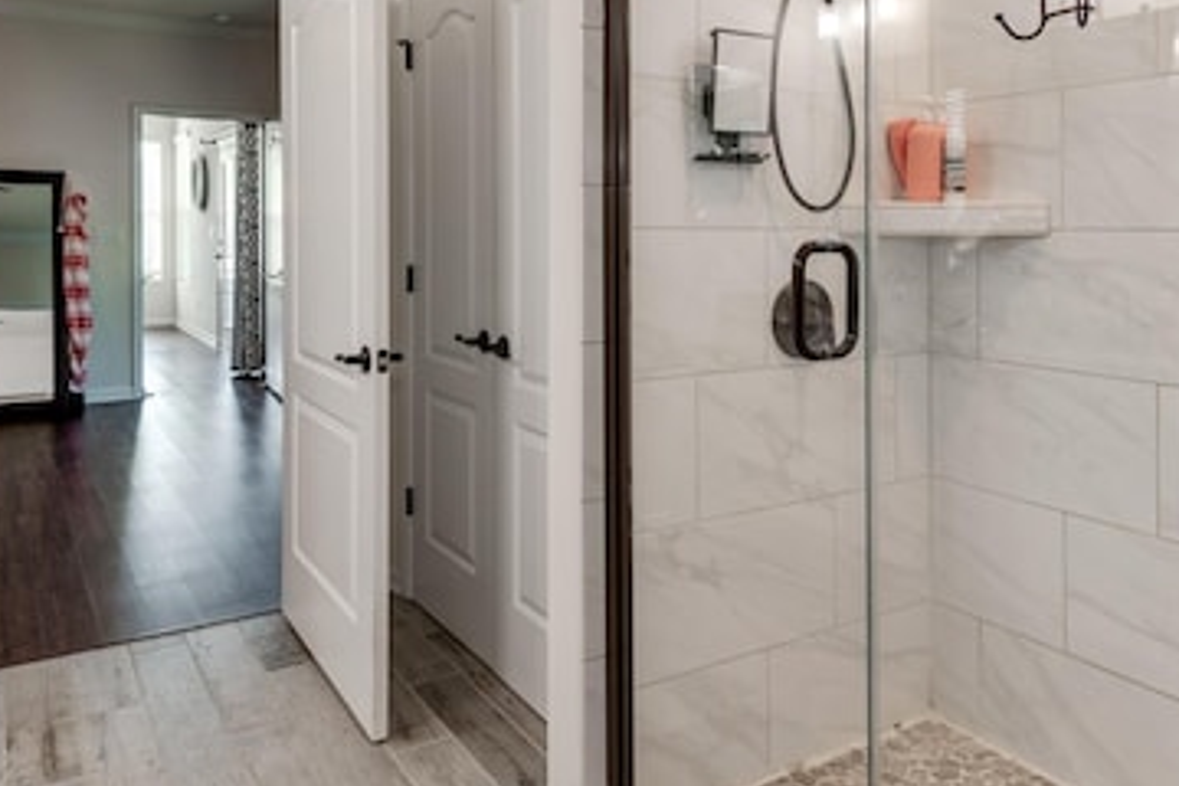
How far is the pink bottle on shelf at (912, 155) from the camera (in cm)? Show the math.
Endpoints: (916, 117), (916, 201)
True size: about 18.7 cm
Size in the image = 201 - 117 = 84 px
Focal length: about 910 px
Distance from the camera = focal length * true size / size in the image = 910 * 18.7 / 84 = 202.6 cm
